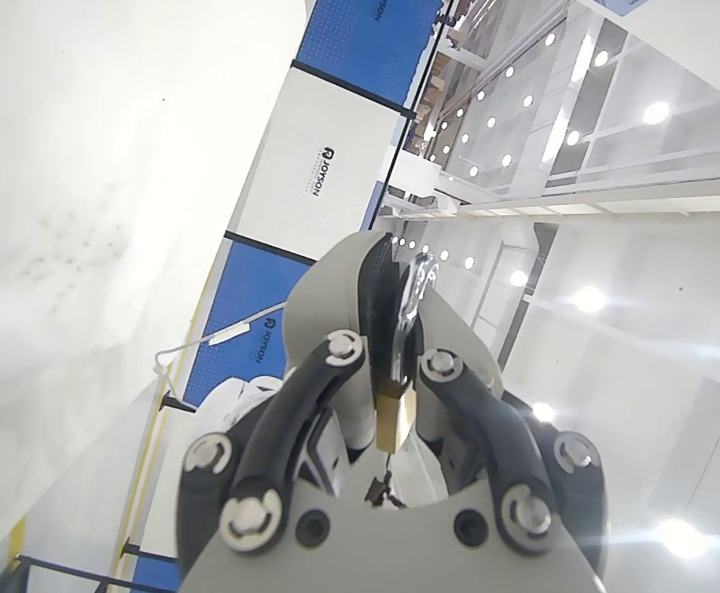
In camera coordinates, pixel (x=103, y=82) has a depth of 8.0 in.
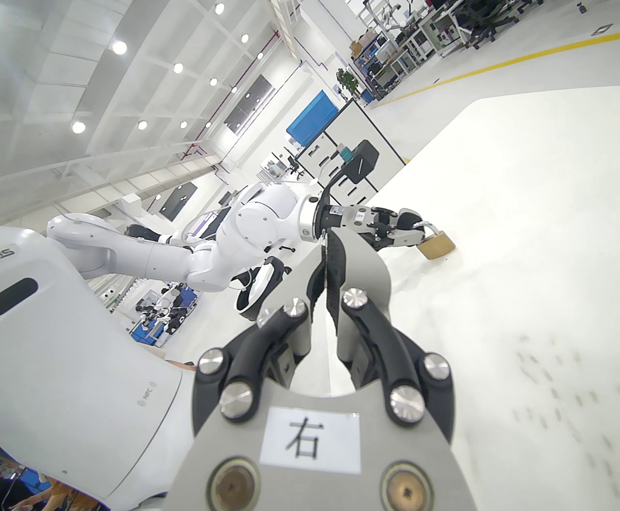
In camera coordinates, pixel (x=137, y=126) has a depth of 158.5 in.
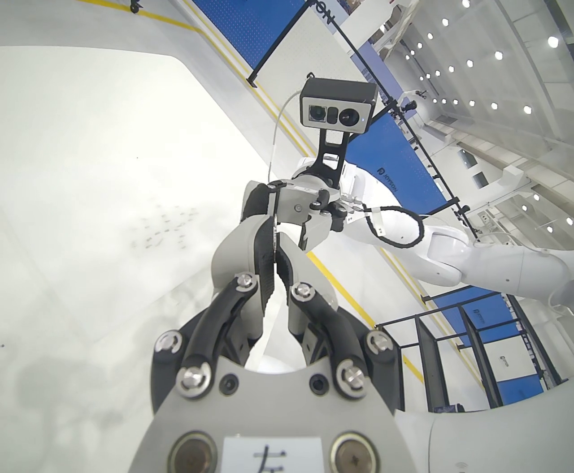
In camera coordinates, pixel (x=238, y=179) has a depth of 19.4 in.
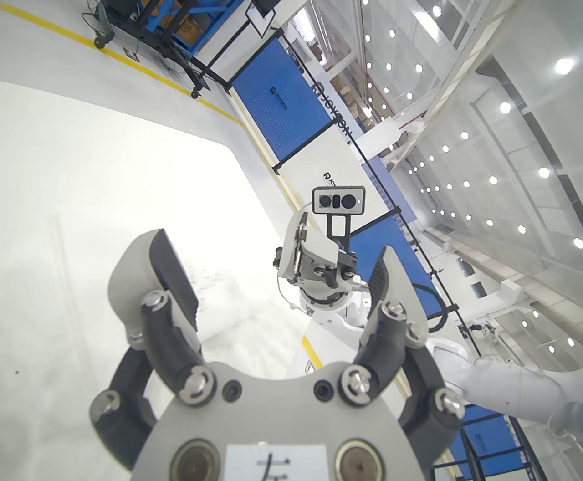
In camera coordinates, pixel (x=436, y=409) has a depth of 2.5 in.
